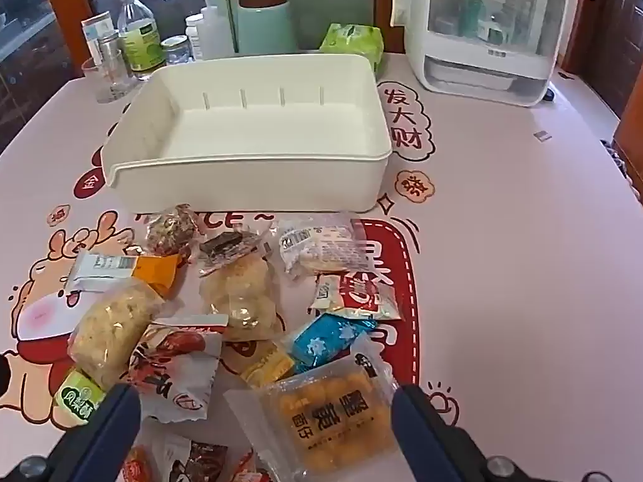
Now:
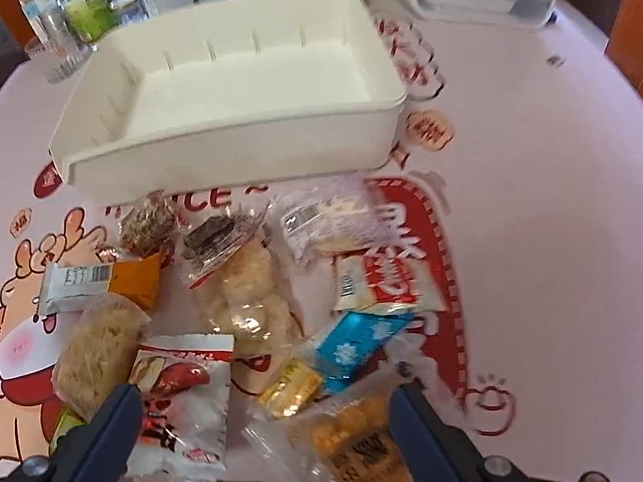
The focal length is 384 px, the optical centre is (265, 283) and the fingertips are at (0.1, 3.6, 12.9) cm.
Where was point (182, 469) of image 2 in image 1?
[169, 414]
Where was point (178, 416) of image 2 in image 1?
[175, 370]
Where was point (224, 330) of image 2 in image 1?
[222, 313]
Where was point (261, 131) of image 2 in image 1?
[273, 167]
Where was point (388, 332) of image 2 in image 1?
[353, 334]
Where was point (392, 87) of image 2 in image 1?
[384, 145]
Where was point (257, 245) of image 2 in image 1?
[258, 257]
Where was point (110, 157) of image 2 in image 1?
[149, 169]
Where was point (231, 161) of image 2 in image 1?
[247, 188]
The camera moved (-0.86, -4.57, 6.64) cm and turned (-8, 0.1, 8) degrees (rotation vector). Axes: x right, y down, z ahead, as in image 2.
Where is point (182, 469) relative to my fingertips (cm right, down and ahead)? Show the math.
Match in image 1: (169, 414)
Lens distortion: too large to triangulate
Estimated depth ~ 21.3 cm
Right of the camera ~ -5.1 cm
Down from the camera ~ 11.4 cm
From the fingertips = (right, down, depth) - fingertips = (-5.1, 11.4, 21.3) - (0.1, 3.6, 12.9) = (-5.2, 7.8, 8.4) cm
Between the fingers? no
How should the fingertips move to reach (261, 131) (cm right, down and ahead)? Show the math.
Match in image 1: (273, 167)
Lens distortion: too large to triangulate
Estimated depth ~ 27.7 cm
Right of the camera ~ -0.3 cm
Down from the camera ~ -11.6 cm
From the fingertips = (right, down, depth) - fingertips = (-0.3, -11.6, 27.7) - (0.1, 3.6, 12.9) = (-0.4, -15.2, 14.8) cm
Between the fingers? no
